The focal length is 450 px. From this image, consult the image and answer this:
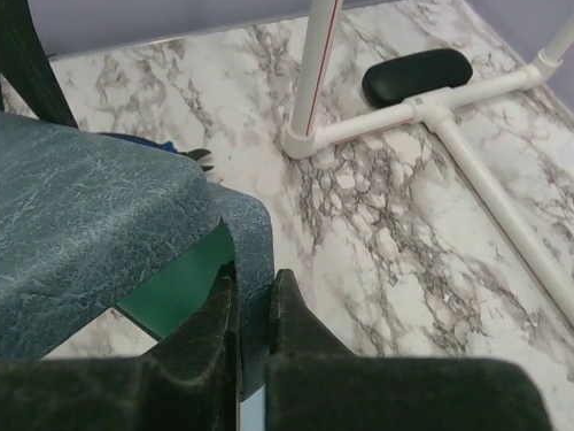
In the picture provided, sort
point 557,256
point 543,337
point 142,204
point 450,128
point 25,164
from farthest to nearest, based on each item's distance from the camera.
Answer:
point 450,128 > point 557,256 > point 543,337 > point 25,164 > point 142,204

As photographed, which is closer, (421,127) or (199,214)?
(199,214)

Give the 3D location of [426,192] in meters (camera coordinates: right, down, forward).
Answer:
(0.166, -0.027, 0.538)

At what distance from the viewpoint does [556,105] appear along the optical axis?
2.085 ft

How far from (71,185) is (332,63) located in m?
0.576

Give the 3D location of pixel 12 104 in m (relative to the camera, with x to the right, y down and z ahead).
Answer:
(-0.338, -0.137, 0.547)

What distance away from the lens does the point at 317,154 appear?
551mm

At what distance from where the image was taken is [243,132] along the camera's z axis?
1.828ft

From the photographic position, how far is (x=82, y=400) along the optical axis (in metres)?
0.031

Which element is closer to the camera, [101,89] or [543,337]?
[543,337]

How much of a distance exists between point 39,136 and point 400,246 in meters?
0.414

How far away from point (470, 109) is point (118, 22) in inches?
19.80

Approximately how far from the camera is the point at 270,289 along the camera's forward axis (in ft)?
0.418

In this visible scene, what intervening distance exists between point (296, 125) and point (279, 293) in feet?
1.294

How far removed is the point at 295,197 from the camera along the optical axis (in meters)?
0.517

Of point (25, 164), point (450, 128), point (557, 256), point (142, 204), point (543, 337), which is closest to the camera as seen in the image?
point (142, 204)

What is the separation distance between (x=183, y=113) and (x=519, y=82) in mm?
457

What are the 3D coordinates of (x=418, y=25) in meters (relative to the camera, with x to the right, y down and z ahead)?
(0.203, -0.293, 0.696)

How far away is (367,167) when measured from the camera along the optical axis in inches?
21.57

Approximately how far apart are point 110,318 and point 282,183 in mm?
234

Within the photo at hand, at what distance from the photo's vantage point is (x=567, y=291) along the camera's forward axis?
1.515 feet

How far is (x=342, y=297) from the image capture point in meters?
0.462

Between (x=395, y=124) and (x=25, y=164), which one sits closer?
(x=25, y=164)
